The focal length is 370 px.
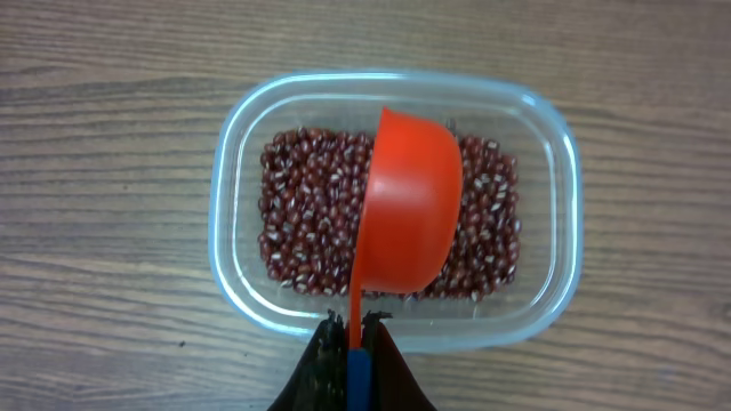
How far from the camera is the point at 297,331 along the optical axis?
0.15 m

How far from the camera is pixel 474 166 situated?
0.651 ft

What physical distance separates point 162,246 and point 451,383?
19.2cm

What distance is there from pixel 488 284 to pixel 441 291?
0.93 inches

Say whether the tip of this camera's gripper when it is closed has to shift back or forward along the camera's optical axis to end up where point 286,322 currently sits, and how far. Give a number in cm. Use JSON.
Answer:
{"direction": "forward", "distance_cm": 5.7}

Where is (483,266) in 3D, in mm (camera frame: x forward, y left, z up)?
(192, -63, -33)

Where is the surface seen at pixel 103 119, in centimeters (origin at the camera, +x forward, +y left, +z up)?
(23.0, 16.2, 5.3)

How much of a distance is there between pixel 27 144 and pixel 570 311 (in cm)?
34.9

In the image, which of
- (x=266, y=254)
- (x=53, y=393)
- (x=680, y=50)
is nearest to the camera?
(x=266, y=254)

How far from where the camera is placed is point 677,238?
232mm

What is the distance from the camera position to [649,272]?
229mm

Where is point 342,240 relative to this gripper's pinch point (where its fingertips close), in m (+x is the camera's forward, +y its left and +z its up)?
(0.095, 0.010, 0.016)

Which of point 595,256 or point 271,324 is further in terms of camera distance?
point 595,256

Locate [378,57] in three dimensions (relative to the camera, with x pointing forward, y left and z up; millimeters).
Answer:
(239, -10, 94)

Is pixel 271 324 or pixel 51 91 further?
pixel 51 91

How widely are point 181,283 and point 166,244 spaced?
25 mm

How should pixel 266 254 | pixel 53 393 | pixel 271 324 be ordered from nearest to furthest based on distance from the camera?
1. pixel 271 324
2. pixel 266 254
3. pixel 53 393

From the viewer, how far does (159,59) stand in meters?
0.23

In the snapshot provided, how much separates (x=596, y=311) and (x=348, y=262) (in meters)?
0.16

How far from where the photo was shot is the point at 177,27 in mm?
237

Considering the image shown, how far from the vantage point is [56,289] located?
0.22 m

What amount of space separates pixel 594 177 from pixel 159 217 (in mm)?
272

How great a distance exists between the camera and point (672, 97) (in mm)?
241

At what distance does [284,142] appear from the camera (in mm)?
189

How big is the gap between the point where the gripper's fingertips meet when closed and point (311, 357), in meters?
0.03

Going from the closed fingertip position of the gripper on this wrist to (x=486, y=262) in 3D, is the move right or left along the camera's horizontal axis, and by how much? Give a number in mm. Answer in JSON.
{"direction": "right", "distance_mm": 64}

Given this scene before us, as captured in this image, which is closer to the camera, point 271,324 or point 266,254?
point 271,324
